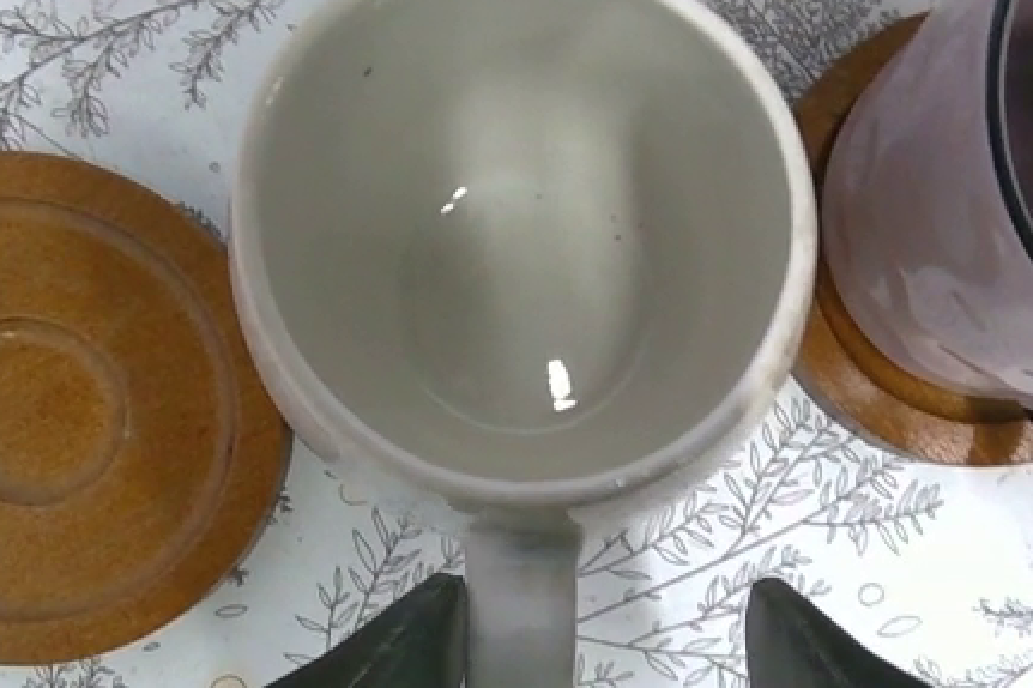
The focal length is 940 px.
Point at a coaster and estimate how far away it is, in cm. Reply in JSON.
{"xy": [75, 442], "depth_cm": 20.2}
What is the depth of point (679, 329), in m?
0.156
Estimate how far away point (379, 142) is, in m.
0.141
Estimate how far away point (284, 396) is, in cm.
12.6
